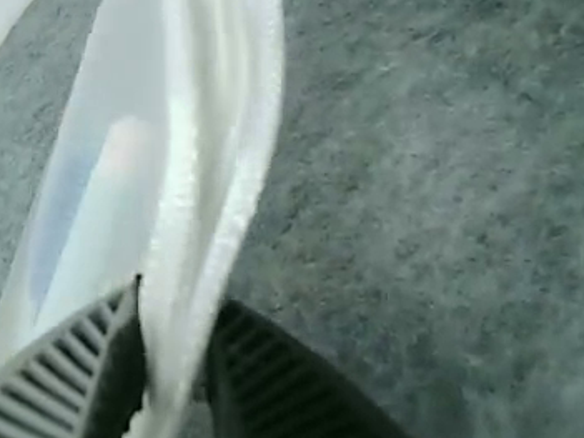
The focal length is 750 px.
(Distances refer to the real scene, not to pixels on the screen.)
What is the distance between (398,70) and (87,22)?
0.754 feet

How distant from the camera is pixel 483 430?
0.218 meters

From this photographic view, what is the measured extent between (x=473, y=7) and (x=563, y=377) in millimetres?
151

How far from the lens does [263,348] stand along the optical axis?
4.37 inches

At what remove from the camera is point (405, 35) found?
30.9cm

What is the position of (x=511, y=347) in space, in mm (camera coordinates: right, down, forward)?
(62, 36, 226)

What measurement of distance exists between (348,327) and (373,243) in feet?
0.102

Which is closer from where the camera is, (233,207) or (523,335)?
(233,207)

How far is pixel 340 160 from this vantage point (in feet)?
0.951

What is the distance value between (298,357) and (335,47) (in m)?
0.235

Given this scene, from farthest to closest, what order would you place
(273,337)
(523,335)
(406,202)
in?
1. (406,202)
2. (523,335)
3. (273,337)

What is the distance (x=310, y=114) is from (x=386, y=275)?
0.086 metres

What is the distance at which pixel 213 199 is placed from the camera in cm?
12.9

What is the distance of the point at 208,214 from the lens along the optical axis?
5.03 inches

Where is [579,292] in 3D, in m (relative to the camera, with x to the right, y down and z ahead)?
(0.081, 0.020, 0.225)

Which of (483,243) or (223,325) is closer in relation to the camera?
(223,325)

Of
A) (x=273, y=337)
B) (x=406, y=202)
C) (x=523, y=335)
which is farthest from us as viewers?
(x=406, y=202)

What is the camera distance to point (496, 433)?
0.709ft

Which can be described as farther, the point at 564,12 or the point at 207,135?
the point at 564,12

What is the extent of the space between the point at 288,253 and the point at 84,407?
185mm

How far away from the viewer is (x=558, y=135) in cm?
25.5

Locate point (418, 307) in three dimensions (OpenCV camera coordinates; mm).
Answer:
(40, 28, 245)

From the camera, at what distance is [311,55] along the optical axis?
1.078 feet
